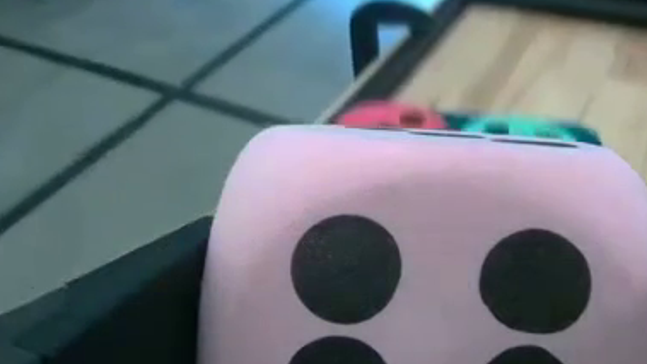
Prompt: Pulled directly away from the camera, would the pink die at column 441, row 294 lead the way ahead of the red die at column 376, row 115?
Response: no

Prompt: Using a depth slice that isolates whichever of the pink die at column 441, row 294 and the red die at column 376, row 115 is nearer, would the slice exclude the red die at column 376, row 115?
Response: yes

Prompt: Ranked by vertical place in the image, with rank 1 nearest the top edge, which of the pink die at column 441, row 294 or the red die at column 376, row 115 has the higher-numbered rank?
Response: the pink die

